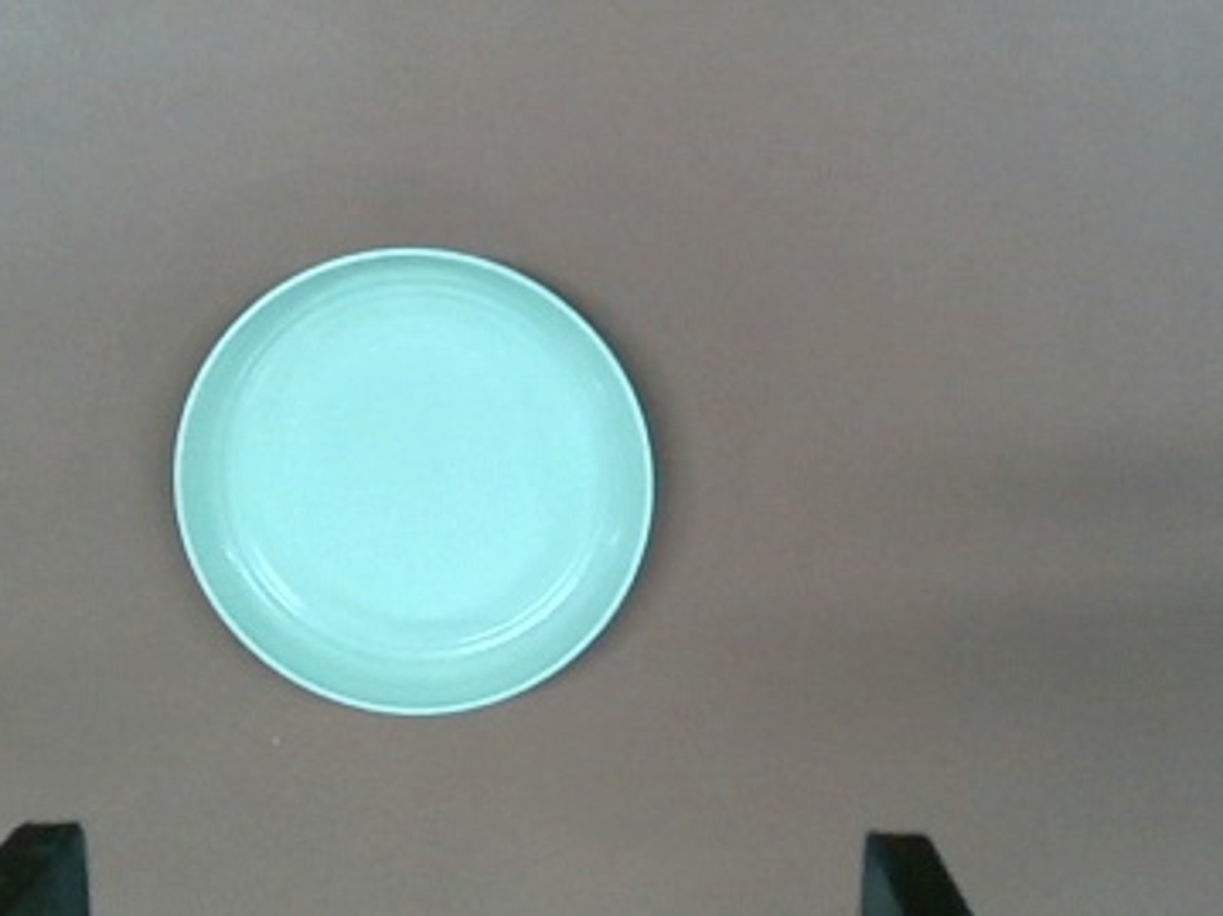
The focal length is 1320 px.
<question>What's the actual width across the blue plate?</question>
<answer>19.9 cm</answer>
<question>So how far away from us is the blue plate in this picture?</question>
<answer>56.5 cm</answer>
